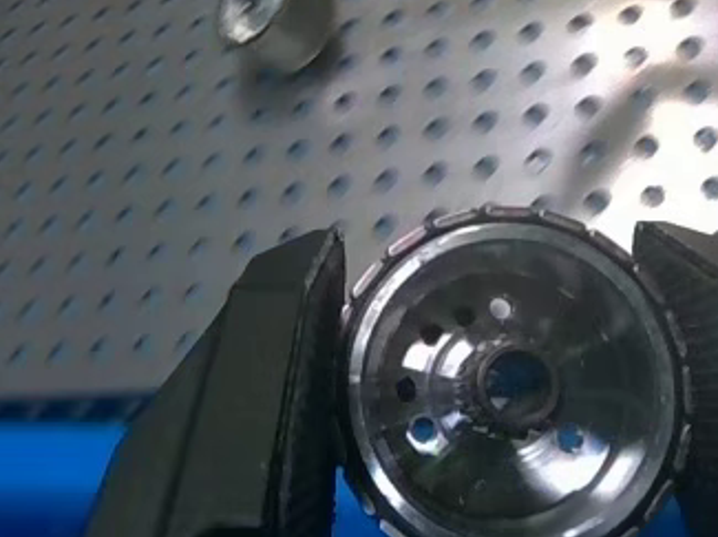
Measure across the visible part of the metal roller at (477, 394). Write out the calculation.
True size ≈ 3.4 cm
Endpoints: (341, 394), (685, 394)
Size in pixels = 685 − 341 = 344 px
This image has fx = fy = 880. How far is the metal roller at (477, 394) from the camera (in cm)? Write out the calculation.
Distance from the camera = focal length × true size / size in pixels = 880 × 3.4 / 344 = 8.7 cm
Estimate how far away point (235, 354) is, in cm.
7.5
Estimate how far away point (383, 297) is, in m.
0.091
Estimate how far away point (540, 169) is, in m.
0.247
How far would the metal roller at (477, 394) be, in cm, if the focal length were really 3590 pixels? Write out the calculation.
Distance from the camera = focal length × true size / size in pixels = 3590 × 3.4 / 344 = 35.5 cm
